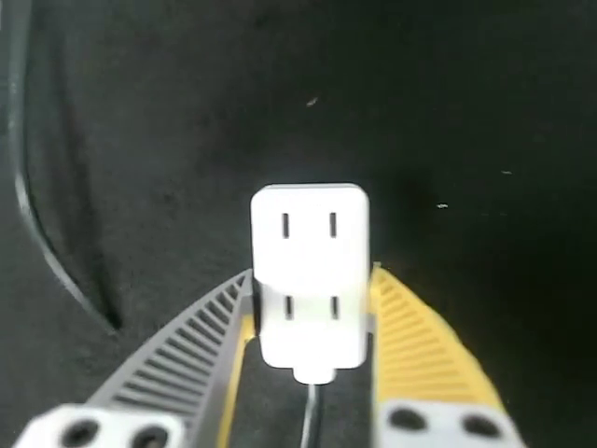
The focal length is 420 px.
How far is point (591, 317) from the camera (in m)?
0.132
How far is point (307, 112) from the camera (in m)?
0.129
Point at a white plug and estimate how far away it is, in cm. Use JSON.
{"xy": [310, 229], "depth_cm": 11.7}
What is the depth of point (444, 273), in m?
0.134
